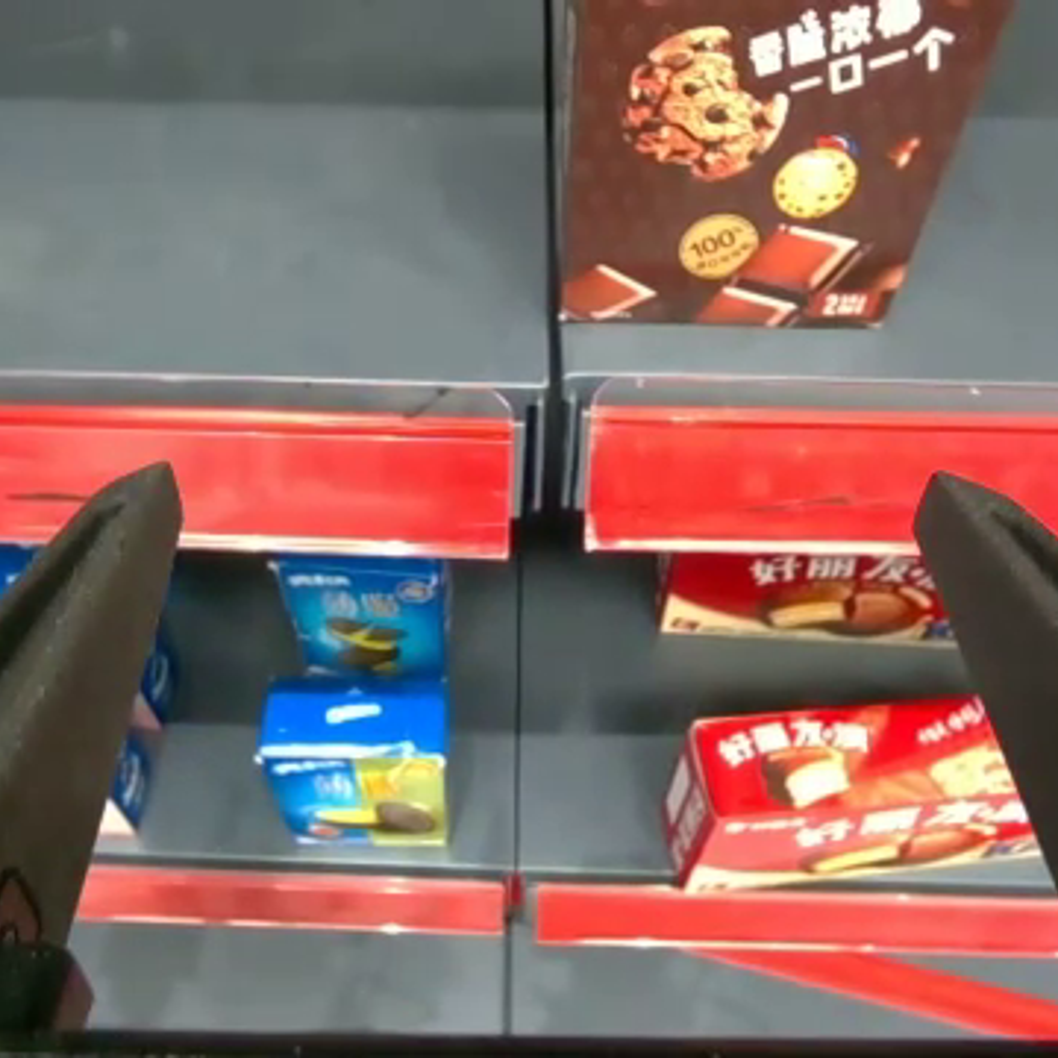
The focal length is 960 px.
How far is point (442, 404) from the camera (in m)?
0.260
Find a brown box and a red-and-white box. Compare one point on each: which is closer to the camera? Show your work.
Brown box: at (768, 113), depth: about 22.0 cm
Red-and-white box: at (865, 789), depth: about 52.1 cm
Compare the depths: 22.0 < 52.1
Closer: brown box
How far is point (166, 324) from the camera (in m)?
0.276
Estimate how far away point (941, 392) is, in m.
0.262
